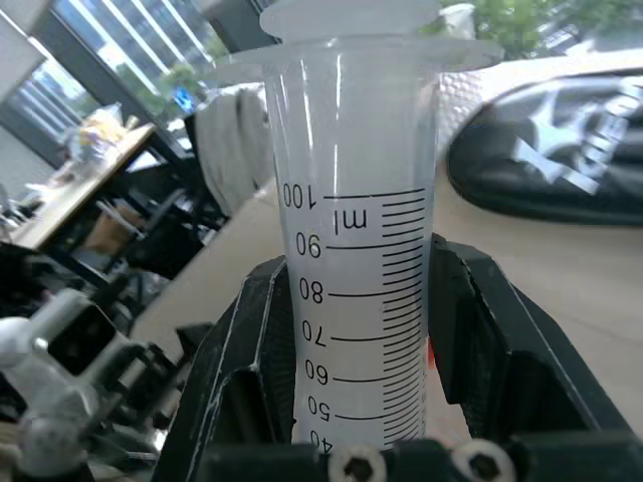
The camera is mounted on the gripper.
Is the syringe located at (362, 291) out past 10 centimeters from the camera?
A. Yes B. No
B
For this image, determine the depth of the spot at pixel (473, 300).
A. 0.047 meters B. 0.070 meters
B
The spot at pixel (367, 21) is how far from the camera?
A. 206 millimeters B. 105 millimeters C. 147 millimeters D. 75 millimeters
D
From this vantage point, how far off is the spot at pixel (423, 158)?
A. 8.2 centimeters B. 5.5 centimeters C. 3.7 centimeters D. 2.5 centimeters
A
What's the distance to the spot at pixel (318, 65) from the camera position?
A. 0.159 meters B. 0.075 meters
B
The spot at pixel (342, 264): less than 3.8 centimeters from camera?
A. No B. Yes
A
